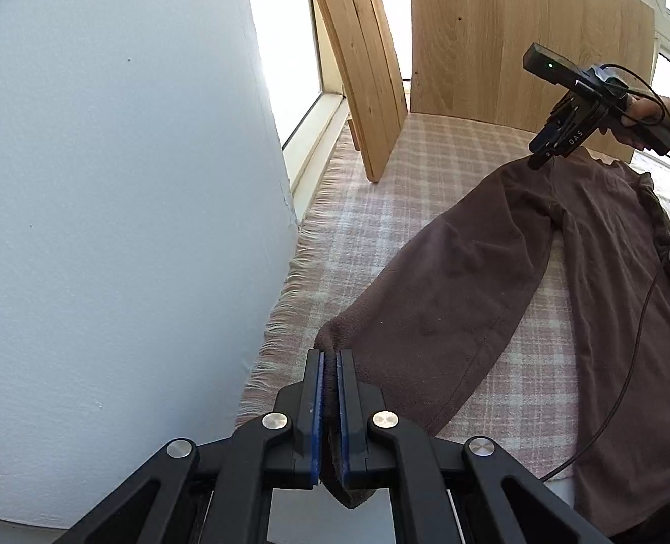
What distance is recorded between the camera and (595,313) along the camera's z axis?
0.242 m

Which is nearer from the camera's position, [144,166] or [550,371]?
[144,166]

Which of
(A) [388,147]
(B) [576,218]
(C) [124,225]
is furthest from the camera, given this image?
(A) [388,147]

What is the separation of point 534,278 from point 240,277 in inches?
10.94

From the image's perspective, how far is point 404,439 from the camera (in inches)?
2.66

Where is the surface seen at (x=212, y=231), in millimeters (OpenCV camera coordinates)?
(-78, -26, 186)

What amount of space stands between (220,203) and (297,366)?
147mm

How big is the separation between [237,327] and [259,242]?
7.2 centimetres

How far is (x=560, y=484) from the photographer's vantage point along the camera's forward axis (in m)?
0.159

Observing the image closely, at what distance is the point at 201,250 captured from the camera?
0.583ft

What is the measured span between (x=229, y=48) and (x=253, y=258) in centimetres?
16.3

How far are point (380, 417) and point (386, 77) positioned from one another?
47.1 centimetres

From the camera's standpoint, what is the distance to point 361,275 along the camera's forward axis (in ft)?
1.010

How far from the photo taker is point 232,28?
157 millimetres

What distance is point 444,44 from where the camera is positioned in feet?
1.378

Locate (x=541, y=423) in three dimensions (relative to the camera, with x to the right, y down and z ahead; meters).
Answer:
(0.175, 0.127, 0.197)

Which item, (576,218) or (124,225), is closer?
(124,225)

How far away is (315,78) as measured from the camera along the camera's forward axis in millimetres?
562

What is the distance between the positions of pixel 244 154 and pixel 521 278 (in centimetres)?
26.3

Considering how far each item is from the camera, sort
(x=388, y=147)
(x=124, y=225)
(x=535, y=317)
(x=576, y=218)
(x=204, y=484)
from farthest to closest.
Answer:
(x=388, y=147), (x=576, y=218), (x=535, y=317), (x=124, y=225), (x=204, y=484)

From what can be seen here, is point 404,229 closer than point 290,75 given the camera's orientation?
Yes

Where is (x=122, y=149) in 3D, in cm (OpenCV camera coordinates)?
(-9.4, -5.5, 10.6)

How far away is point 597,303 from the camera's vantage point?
248mm
